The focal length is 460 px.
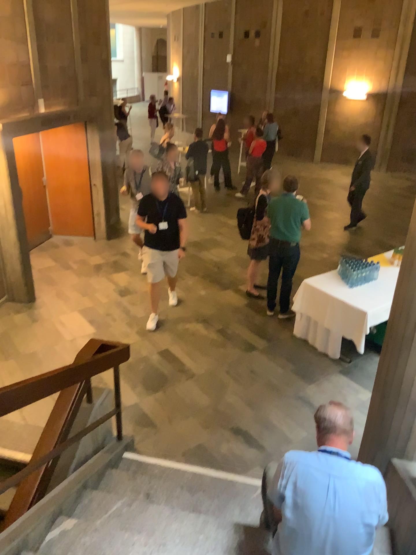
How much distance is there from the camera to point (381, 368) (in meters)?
3.08

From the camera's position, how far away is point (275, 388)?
4.67 m

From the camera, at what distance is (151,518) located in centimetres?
280

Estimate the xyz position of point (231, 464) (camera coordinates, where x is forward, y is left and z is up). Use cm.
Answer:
(372, -20, -155)

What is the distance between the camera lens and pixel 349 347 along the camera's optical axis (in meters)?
4.98

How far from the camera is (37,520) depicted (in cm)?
247

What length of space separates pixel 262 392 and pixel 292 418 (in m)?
0.44

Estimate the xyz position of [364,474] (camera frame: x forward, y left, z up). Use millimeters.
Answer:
(2104, -714, -926)

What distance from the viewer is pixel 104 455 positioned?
3.37 m

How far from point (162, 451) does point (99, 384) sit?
77cm

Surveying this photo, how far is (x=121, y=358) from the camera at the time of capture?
339 cm

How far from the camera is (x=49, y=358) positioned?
4.69 m

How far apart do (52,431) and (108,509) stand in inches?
23.8

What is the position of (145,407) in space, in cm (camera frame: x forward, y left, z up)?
(434, 58, -128)

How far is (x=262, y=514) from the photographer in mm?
2244

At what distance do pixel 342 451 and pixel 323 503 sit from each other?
296mm
